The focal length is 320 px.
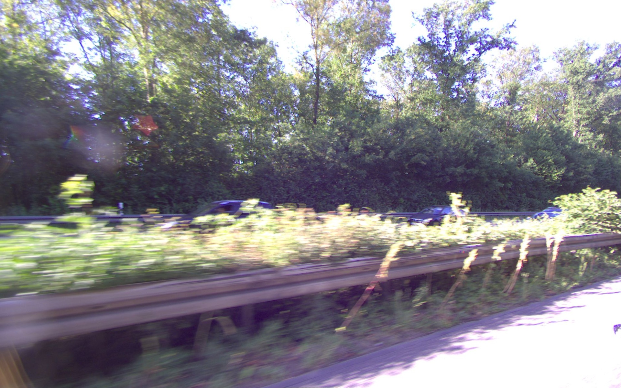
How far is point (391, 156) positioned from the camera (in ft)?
85.1

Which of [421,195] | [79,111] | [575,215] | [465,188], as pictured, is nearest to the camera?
[575,215]

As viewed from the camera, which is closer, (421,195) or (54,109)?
(54,109)

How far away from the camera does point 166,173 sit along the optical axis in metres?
18.7

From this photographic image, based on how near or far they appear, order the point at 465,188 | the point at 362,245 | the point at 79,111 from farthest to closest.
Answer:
the point at 465,188 → the point at 79,111 → the point at 362,245

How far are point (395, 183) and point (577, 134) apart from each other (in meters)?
43.0

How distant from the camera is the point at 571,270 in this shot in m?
6.34

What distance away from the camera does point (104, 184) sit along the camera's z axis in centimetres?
1704

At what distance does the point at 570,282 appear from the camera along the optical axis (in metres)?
5.63

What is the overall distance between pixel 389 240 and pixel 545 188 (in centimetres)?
4545

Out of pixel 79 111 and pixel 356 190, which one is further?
pixel 356 190

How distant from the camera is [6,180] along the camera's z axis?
14969mm

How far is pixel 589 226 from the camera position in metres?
7.77

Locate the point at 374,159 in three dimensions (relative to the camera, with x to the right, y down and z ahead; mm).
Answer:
(5007, -2858, 26057)

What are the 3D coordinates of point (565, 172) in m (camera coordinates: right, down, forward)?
(31.67, -2.86, 39.93)

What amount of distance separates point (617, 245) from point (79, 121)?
71.8 feet

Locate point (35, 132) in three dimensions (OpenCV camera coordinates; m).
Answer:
(-15.14, -3.34, 17.35)

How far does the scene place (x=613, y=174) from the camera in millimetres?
46583

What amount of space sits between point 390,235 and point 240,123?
26.3 meters

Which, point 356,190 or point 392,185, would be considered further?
point 392,185

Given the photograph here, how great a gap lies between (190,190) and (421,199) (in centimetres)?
2014

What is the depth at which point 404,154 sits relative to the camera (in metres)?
28.4

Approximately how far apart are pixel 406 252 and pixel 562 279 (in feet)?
12.2
